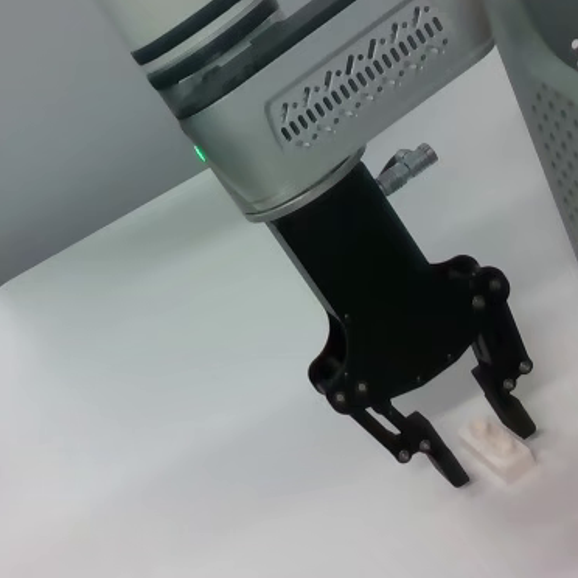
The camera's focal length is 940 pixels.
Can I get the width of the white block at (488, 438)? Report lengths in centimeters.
1.8 cm
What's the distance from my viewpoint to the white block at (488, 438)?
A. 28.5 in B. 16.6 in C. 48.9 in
B.
